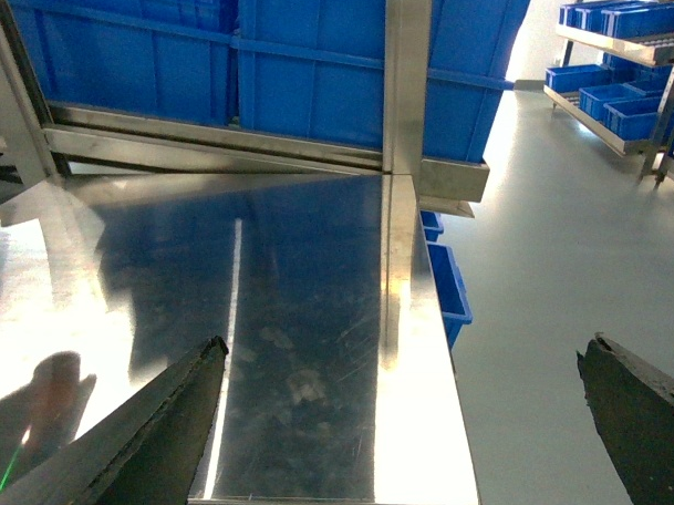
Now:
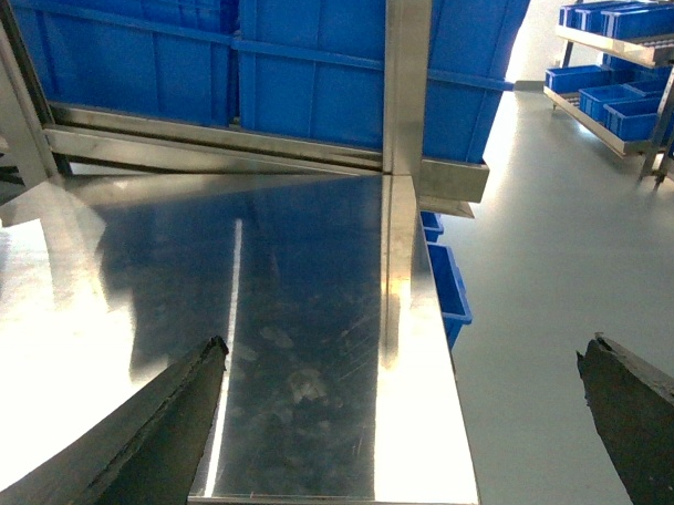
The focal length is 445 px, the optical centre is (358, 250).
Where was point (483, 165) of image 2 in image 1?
[483, 164]
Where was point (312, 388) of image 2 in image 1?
[312, 389]
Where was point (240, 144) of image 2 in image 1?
[240, 143]
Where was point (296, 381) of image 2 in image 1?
[295, 382]
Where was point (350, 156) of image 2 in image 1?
[350, 156]
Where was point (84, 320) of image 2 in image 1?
[83, 321]
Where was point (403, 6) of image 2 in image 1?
[403, 5]
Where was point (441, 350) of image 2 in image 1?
[441, 350]
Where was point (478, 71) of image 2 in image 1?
[479, 70]
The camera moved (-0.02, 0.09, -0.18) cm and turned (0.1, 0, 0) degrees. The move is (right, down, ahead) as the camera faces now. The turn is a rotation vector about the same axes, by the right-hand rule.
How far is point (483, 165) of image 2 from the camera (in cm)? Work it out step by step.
Same point in image 1: (483, 164)
Lens distortion: small
Without the rotation = (483, 164) rotated by (-0.1, 0, 0) degrees = (483, 165)
Disparity in x = 483 − 483 = 0 px, too small to triangulate
Depth ≈ 82.1 cm
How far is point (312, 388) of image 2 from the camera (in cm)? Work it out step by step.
Same point in image 1: (312, 389)
Lens distortion: small
Without the rotation = (312, 389) rotated by (-0.1, 0, 0) degrees = (312, 390)
Disparity in y = 390 − 388 = 2 px, too small to triangulate
Depth ≈ 35.9 cm
